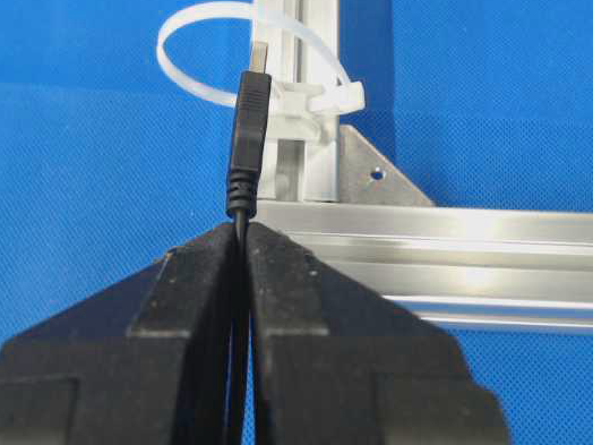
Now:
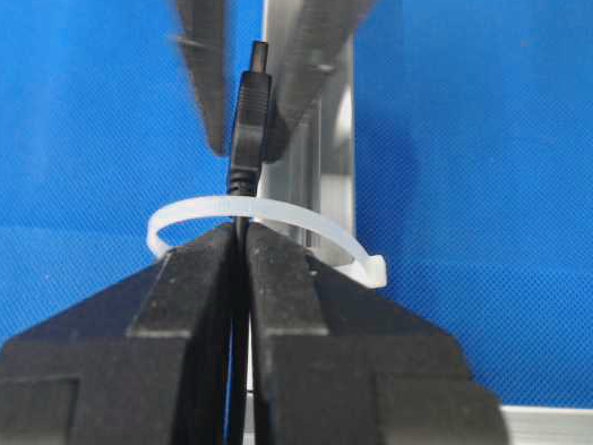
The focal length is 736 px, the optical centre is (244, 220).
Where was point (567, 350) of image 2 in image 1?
[528, 184]
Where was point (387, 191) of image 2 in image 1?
[368, 54]
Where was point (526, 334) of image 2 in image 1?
[491, 171]
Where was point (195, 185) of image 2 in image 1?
[193, 51]
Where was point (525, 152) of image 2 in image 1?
[494, 20]
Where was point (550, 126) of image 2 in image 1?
out of view
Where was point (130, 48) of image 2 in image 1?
out of view
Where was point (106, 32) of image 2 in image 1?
out of view
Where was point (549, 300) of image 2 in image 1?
[513, 143]
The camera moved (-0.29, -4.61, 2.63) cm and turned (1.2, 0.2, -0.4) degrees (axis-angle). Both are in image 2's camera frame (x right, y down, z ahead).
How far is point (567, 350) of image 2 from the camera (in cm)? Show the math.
Same point in image 1: (528, 184)
Lens distortion: small
Corrected for the turn = (528, 184) rotated by (-1.2, -0.2, 0.4) degrees = (525, 201)
Disparity in y = 201 - 350 = -149 px
Pixels from centre = 201 - 220 = -19 px
Depth = (focal length * move down - pixels from centre * move ahead) / disparity = (736 * (-4.61) - (-19) * 2.63) / (-149) = (-3392.96 - (-49.97)) / (-149) = -3342.99 / (-149) = 22.4 cm
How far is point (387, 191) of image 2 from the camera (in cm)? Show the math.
Same point in image 1: (368, 54)
Lens distortion: small
Corrected for the turn = (368, 54) rotated by (-1.2, -0.2, 0.4) degrees = (366, 71)
Disparity in y = 71 - 191 = -120 px
Pixels from centre = 71 - 220 = -149 px
Depth = (focal length * move down - pixels from centre * move ahead) / disparity = (736 * (-4.61) - (-149) * 2.63) / (-120) = (-3392.96 - (-391.87)) / (-120) = -3001.09 / (-120) = 25.0 cm
